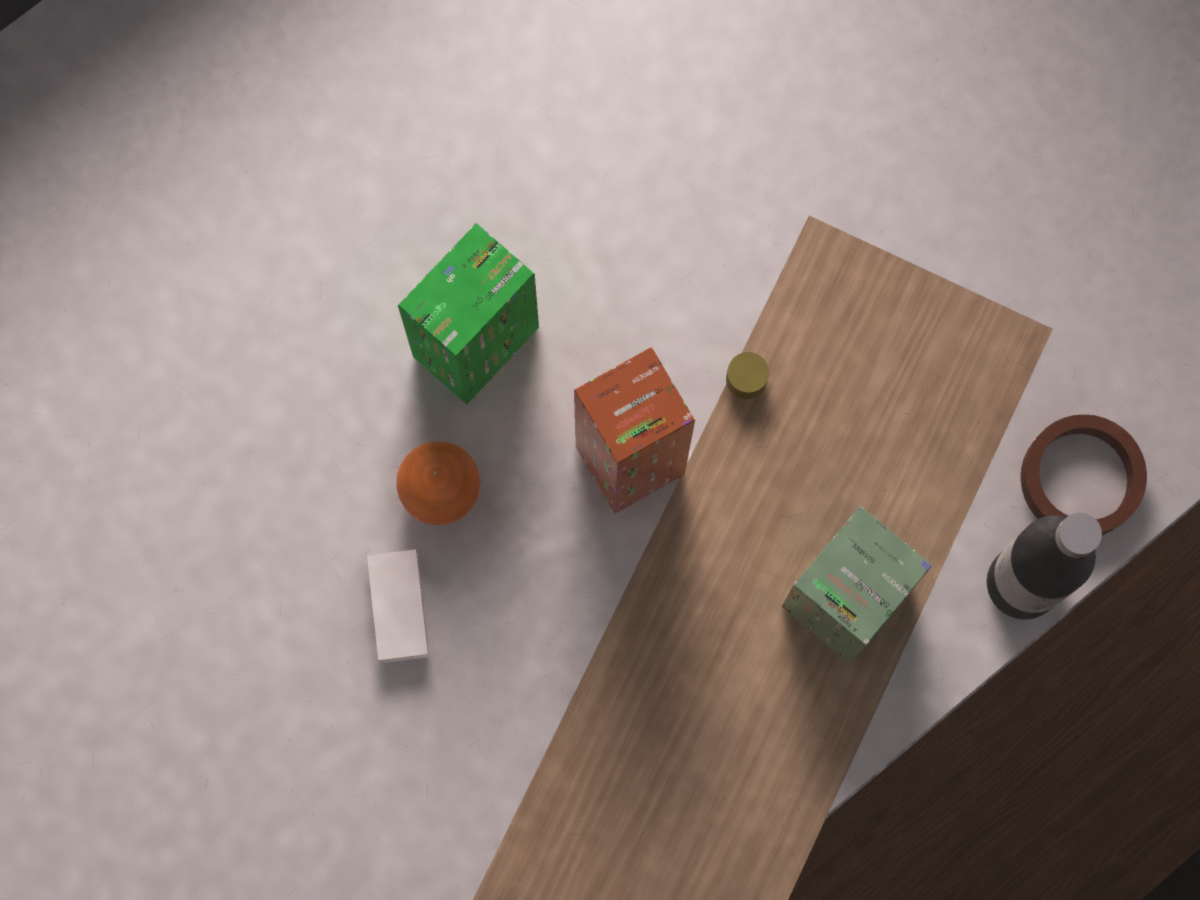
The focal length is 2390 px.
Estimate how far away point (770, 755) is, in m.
1.902
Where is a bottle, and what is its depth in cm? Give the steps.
Location: (1044, 565)
Edges: (1018, 535), (1074, 591)
Span in the image = √((1074 − 1018)² + (591 − 535)²) = 79 px
True span ≈ 5.8 cm
Depth = focal length × true span ÷ span in the image = 2390 × 5.8 ÷ 79 = 175.5 cm
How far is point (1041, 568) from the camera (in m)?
1.771
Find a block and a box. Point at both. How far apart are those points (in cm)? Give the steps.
Block: pixel (398, 606), depth ≈ 190.5 cm
Box: pixel (855, 584), depth ≈ 181.5 cm
Difference across the image ≈ 35.5 cm
Depth difference = 190.5 − 181.5 = 9.0 cm
Straight-line distance = √(difference across the image² + depth difference²) = √(35.5² + 9.0²) = 36.6 cm
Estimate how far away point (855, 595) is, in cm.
181.4
